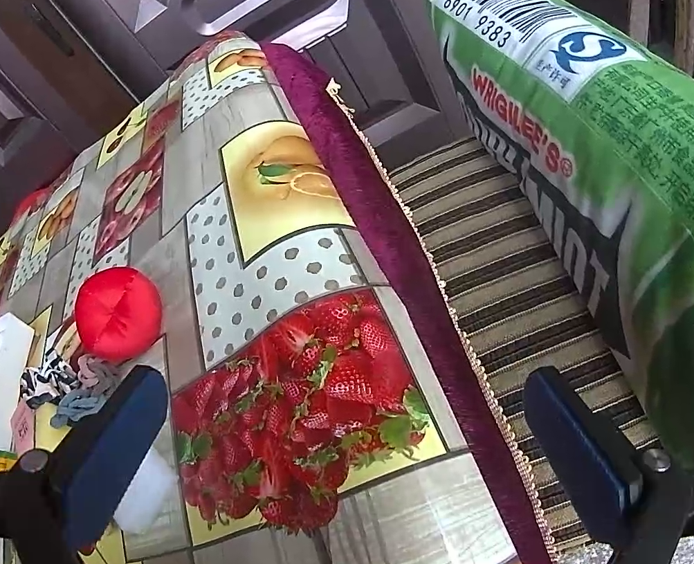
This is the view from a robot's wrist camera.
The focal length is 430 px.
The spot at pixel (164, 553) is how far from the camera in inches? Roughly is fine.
8
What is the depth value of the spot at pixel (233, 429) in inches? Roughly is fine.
9
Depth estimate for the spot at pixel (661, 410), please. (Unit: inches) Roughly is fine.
8
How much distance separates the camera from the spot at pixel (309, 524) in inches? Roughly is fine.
7
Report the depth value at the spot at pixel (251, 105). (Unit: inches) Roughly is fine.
16
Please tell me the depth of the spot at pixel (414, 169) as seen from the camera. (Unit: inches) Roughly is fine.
21
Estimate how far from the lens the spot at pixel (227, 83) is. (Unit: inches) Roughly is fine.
18
